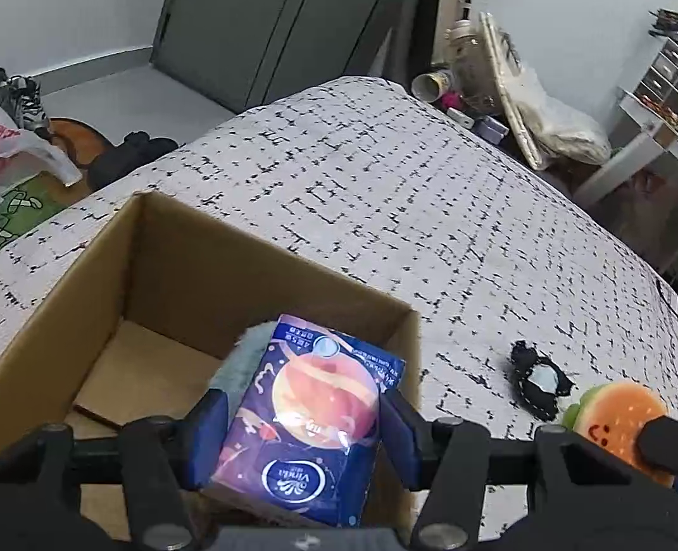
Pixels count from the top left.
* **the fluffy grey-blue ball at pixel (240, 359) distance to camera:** 0.203 meters
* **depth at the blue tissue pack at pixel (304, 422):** 0.136 meters
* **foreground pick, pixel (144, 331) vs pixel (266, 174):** pixel (144, 331)
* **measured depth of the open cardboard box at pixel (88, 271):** 0.175 meters
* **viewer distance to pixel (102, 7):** 1.115 meters
